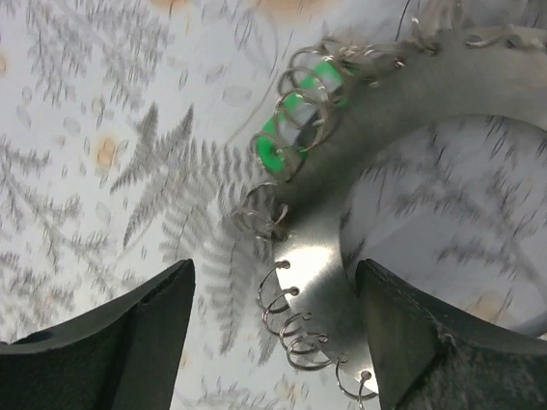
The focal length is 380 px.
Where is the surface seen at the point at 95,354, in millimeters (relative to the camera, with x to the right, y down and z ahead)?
(-34, 29, 71)

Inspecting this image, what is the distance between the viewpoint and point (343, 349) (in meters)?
0.151

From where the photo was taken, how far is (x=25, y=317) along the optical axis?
22.1 centimetres

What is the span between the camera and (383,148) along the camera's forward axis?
0.137 metres

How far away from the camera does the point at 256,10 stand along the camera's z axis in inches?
5.83

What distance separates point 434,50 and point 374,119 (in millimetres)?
28

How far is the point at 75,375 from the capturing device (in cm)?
6.4

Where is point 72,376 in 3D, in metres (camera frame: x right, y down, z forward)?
(-0.034, 0.029, 0.063)

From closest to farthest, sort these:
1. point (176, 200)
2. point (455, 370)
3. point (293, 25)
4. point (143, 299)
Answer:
point (455, 370) → point (143, 299) → point (293, 25) → point (176, 200)

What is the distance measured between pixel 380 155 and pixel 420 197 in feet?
0.069

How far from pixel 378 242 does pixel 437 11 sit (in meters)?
0.083

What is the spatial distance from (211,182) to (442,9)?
10.8cm

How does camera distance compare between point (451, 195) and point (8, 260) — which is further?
point (8, 260)

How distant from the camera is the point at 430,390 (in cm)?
8.0

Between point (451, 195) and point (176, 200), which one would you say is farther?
point (176, 200)

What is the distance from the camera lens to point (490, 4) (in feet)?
0.400

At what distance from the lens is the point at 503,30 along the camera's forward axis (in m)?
0.115

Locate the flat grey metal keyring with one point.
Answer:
(449, 80)
